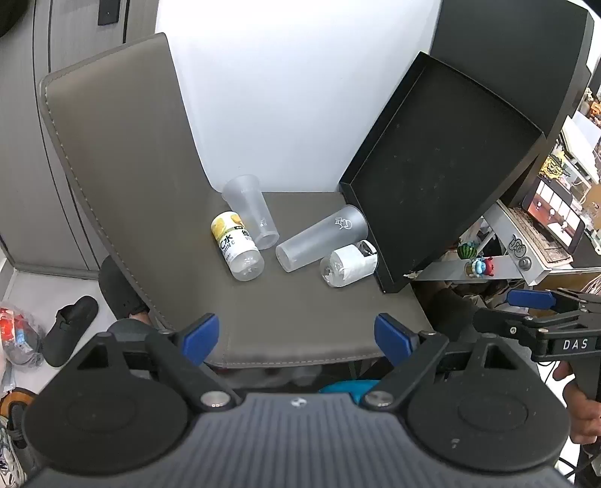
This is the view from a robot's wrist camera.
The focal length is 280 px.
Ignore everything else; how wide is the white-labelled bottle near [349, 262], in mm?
I'd put it at 69 millimeters.
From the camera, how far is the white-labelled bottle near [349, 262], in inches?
About 19.6 inches from the camera.
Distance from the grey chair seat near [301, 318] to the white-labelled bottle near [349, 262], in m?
That's roughly 0.131 meters.
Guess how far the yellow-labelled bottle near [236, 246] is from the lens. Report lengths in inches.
Estimated at 18.9 inches.
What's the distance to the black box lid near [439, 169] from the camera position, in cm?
Estimated at 46.7 centimeters.
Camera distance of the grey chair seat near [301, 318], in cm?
Maybe 47.0 centimeters.
